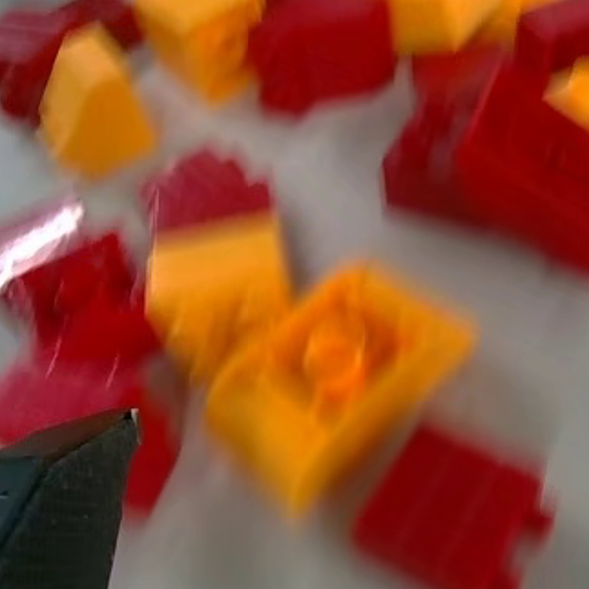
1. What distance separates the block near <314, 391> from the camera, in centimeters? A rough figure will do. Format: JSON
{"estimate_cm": 14}
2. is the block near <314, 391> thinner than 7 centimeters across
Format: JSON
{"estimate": true}
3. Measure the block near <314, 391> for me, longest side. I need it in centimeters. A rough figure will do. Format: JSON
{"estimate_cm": 5}
